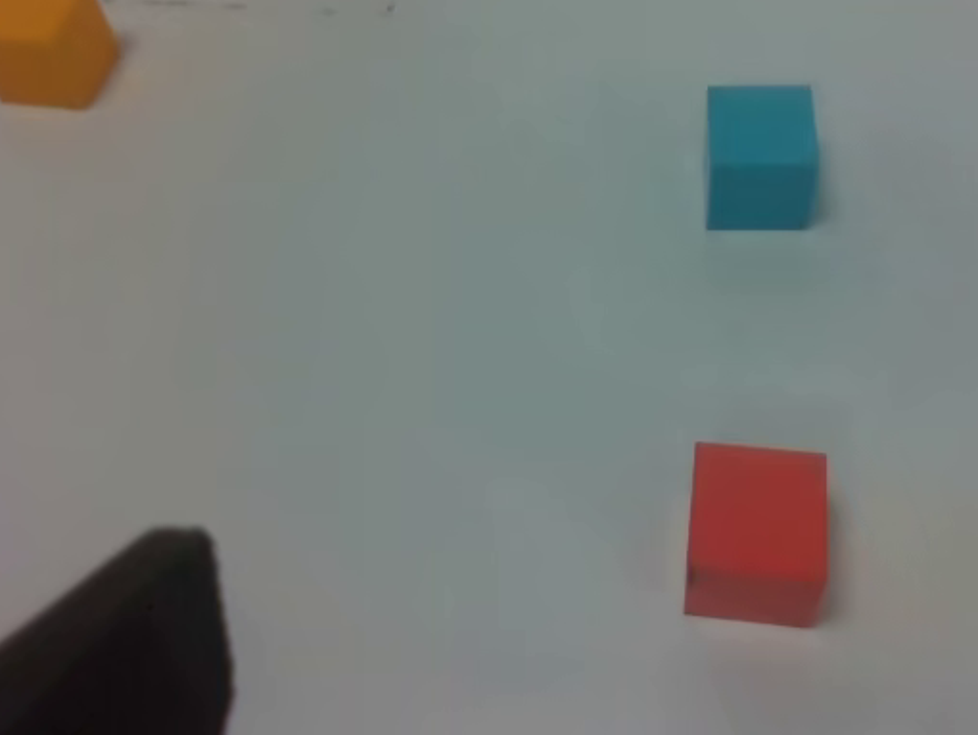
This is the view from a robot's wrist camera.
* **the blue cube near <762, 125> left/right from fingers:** right: 7 centimeters
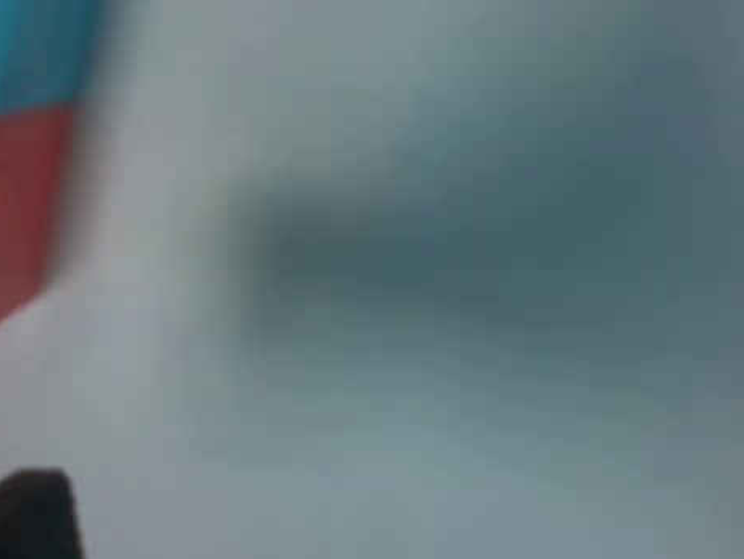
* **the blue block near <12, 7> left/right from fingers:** left: 7 centimeters
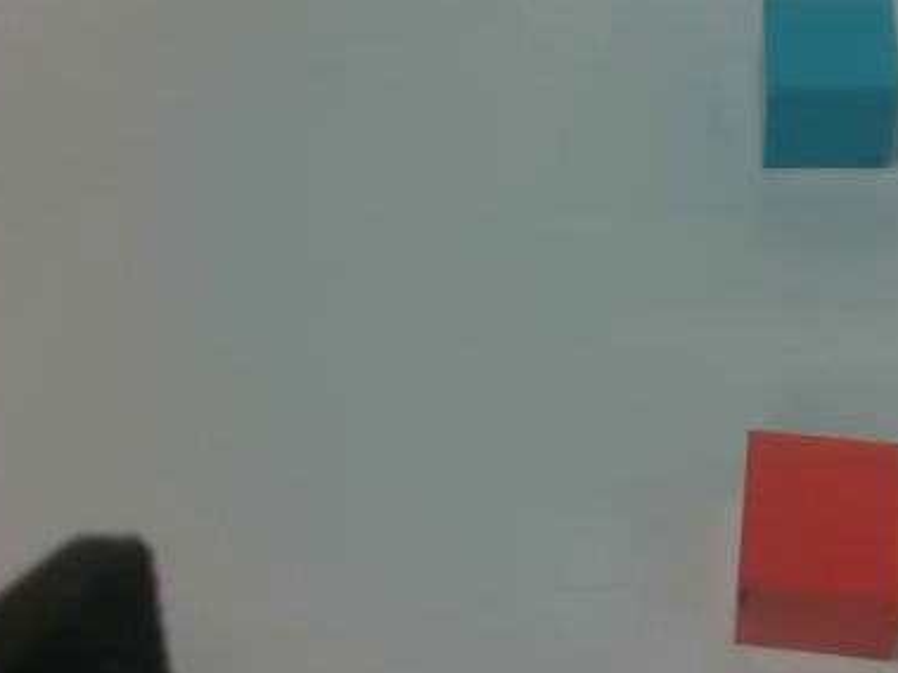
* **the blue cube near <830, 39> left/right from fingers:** right: 7 centimeters
